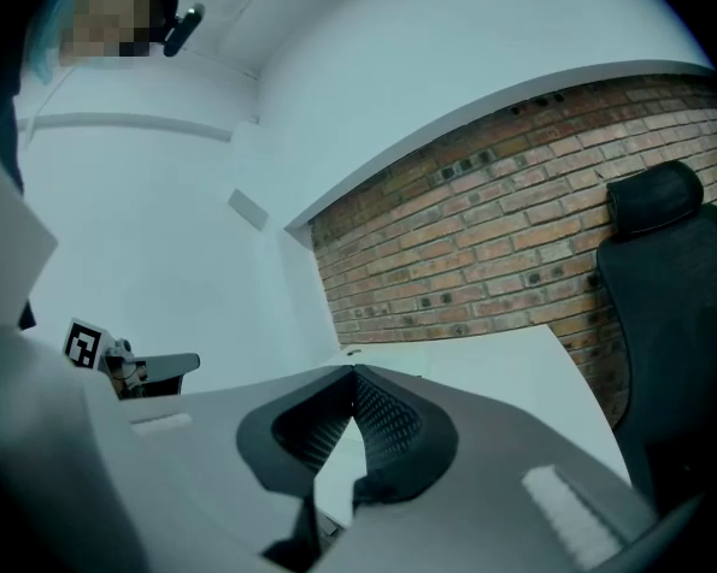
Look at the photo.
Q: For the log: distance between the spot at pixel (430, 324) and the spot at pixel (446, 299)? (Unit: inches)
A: Somewhere around 4.4 in.
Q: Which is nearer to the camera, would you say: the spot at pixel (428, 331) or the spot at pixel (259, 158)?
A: The closer one is the spot at pixel (428, 331).
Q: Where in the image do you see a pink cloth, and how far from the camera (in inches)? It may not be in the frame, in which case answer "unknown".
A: unknown
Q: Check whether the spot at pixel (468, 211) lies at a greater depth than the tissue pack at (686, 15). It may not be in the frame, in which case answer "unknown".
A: unknown
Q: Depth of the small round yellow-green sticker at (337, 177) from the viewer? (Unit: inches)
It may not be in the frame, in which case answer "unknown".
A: unknown
